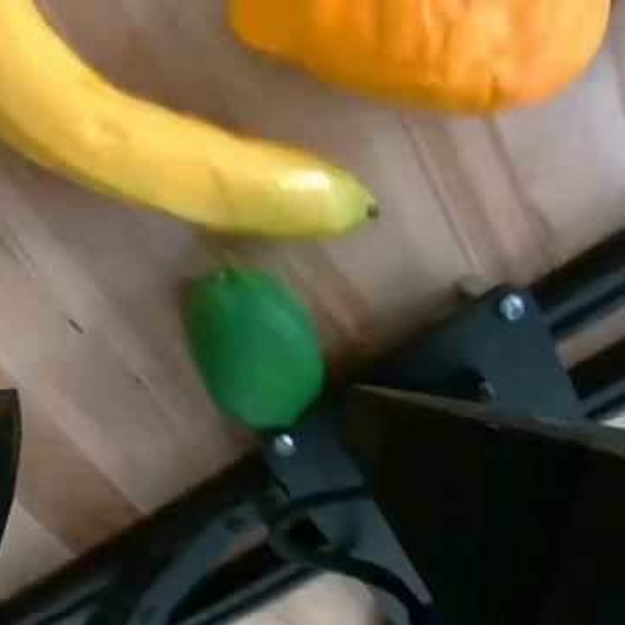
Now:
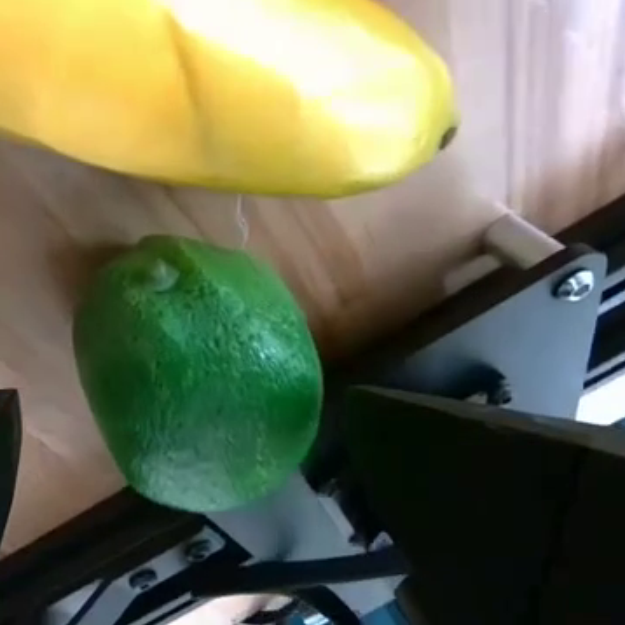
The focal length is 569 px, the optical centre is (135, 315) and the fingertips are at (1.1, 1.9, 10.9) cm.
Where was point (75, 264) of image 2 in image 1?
[185, 289]
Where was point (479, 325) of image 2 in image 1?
[452, 338]
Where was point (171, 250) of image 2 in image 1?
[227, 267]
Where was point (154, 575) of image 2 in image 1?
[243, 523]
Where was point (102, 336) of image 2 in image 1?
[198, 329]
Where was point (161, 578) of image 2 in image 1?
[248, 527]
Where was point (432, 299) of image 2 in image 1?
[424, 326]
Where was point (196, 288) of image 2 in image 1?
[238, 284]
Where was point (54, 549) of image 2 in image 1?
[171, 504]
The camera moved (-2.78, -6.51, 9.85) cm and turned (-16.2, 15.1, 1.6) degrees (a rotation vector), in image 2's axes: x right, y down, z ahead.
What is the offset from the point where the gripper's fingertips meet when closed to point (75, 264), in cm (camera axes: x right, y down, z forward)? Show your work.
In image 1: (185, 289)
Lens distortion: small
With the camera's turn undone = (185, 289) rotated by (16.2, -15.1, -1.6) degrees = (28, 119)
Shift in y = 119 − 264 = -145 px
Pixels from centre = 119 − 315 = -196 px
Depth = (focal length × move down − pixels from centre × move ahead) ÷ shift = (569 × (-6.51) − (-196) × 9.85) ÷ (-145) = (-3704.19 − (-1930.6)) ÷ (-145) = -1773.59 ÷ (-145) = 12.2 cm
Right of the camera = (x − centre x) × depth ÷ focal length = (75 − 135) × 12.2 ÷ 569 = -1.3 cm
Down from the camera = (y − centre y) × depth ÷ focal length = (264 − 315) × 12.2 ÷ 569 = -1.1 cm
From the fingertips = (right, down, depth) − fingertips = (-1.3, -1.1, 12.2) − (1.1, 1.9, 10.9) = (-2.4, -3.0, 1.3) cm
Between the fingers? no
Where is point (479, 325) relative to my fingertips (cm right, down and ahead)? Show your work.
In image 1: (452, 338)
Lens distortion: small
With the camera's turn undone = (452, 338) rotated by (16.2, -15.1, -1.6) degrees = (281, 173)
Shift in x = 281 − 479 = -198 px
Pixels from centre = 281 − 135 = 146 px
Depth = (focal length × move right − pixels from centre × move ahead) ÷ shift = (569 × (-2.78) − 146 × 9.85) ÷ (-198) = (-1581.82 − 1438.1) ÷ (-198) = -3019.92 ÷ (-198) = 15.3 cm
Right of the camera = (x − centre x) × depth ÷ focal length = (479 − 135) × 15.3 ÷ 569 = 9.2 cm
Down from the camera = (y − centre y) × depth ÷ focal length = (325 − 315) × 15.3 ÷ 569 = 0.3 cm
From the fingertips = (right, down, depth) − fingertips = (9.2, 0.3, 15.3) − (1.1, 1.9, 10.9) = (8.1, -1.6, 4.4) cm
Between the fingers? no
